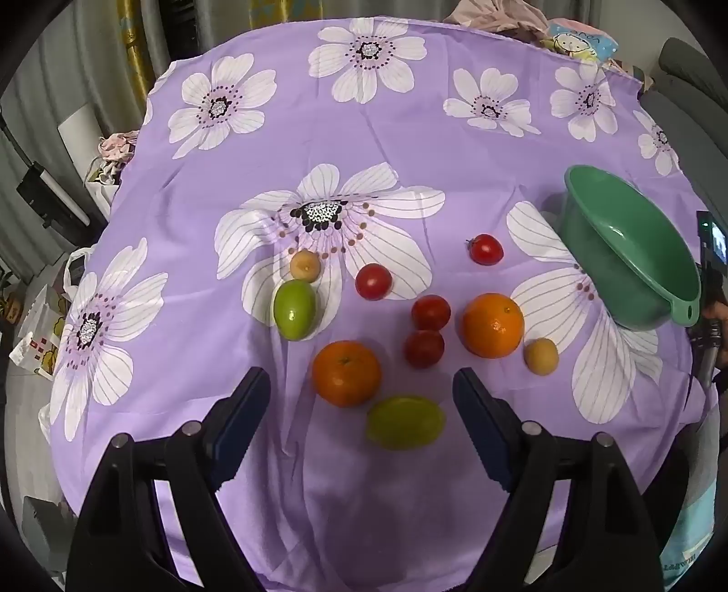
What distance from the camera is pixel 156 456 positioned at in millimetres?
56

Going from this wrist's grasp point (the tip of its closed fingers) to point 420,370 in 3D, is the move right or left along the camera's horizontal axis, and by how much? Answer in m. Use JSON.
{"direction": "right", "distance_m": 0.039}

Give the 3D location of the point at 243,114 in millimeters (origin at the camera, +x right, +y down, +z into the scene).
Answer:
(-245, -366, 433)

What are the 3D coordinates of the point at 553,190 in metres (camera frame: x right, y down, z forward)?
(0.269, -0.154, 0.312)

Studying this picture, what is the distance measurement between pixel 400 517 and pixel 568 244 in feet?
0.873

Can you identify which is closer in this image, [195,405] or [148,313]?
[195,405]

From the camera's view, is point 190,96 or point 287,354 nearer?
point 287,354

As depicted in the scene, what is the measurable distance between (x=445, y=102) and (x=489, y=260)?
17.79 inches

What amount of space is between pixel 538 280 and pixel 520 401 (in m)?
0.112

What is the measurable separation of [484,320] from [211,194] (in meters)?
0.358

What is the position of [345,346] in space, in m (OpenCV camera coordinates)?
(-0.012, 0.029, 0.167)

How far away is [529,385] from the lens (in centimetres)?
17.3

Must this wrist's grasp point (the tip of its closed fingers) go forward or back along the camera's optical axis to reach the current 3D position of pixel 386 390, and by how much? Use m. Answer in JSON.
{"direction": "forward", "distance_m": 0.051}

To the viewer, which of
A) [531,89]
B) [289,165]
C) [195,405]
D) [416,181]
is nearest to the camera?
[195,405]

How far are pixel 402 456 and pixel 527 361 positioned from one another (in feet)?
0.372

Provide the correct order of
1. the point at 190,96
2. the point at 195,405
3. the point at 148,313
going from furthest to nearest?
the point at 190,96, the point at 148,313, the point at 195,405

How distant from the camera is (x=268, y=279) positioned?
0.715 feet

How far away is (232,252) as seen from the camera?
23.2 cm

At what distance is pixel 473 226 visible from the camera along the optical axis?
0.838 ft

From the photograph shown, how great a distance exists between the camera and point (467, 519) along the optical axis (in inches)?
4.85

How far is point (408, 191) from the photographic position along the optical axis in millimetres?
255

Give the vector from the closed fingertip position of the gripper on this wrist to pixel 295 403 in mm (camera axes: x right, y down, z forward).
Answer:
(-46, 36, 42)

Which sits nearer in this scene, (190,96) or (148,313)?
(148,313)

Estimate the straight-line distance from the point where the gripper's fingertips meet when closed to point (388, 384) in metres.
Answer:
0.061

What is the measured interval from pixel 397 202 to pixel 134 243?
33.6 centimetres

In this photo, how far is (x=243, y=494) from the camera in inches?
4.65

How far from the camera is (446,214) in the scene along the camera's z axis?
25.5 cm
